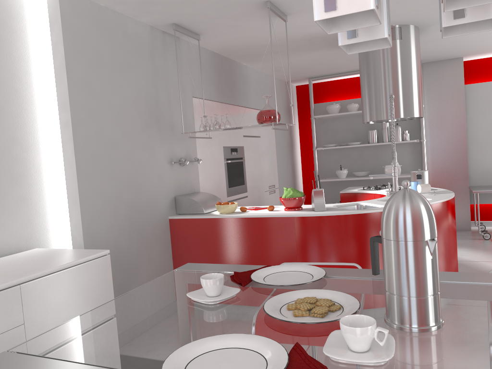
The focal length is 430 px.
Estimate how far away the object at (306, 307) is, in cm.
95.9
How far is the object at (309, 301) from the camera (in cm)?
99.8
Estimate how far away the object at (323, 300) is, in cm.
99.8
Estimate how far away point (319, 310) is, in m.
0.927
